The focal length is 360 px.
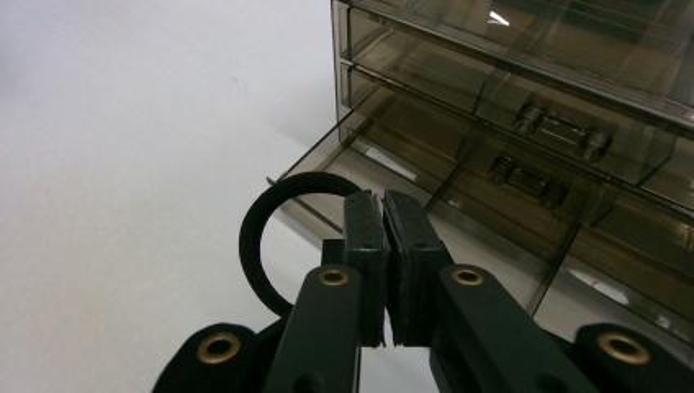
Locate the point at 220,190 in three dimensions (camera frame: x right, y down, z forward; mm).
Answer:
(-83, -4, 235)

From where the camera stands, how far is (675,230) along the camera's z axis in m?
0.14

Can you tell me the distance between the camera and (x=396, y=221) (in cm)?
8.9

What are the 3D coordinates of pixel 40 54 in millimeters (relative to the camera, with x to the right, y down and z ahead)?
(-286, -132, 330)

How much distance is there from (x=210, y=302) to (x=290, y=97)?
0.17 metres

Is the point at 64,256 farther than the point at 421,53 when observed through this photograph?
Yes

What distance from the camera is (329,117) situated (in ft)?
0.89

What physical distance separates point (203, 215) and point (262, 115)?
9.3 centimetres

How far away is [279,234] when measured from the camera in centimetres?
21.5

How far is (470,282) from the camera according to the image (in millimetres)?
68

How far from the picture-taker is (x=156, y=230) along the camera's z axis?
0.718ft

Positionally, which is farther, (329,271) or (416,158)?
(416,158)

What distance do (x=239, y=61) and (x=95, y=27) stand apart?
16.9 centimetres

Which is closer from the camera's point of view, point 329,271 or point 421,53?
point 329,271

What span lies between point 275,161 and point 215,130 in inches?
2.32

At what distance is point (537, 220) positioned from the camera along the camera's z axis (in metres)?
0.20

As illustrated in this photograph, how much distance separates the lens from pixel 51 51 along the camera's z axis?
0.33 meters
